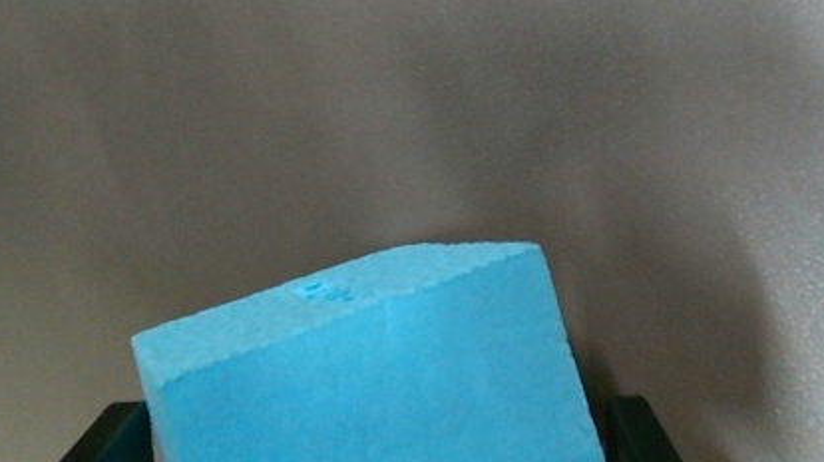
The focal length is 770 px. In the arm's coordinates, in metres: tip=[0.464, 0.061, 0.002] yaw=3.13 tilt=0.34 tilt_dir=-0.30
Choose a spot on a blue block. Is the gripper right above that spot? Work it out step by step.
Blue block: pixel (381, 449)
Spot straight below the gripper: (382, 411)
Error right in the picture: about 0.019 m
Error up in the picture: about 0.014 m (measured parallel to the ground, though from here the point appears below the landing spot)
Picture right, in the arm's axes = (cos(yaw), sin(yaw)) = (cos(3.13), sin(3.13)) = (-1.000, 0.012)
Picture up, in the arm's axes = (-sin(yaw), cos(yaw)) = (-0.012, -1.000)
Move = error right * picture right + error up * picture up = 0.019 * (-1.000, 0.012) + 0.014 * (-0.012, -1.000) = (-0.019, -0.014) m
Target = tip + move = (0.464, 0.061) + (-0.019, -0.014) = (0.445, 0.047) m
Length of the move = sqrt((-0.019)^2 + (-0.014)^2) = 0.024 m
Lined up (within 0.02 m)? 0.024 >= 0.02, so no
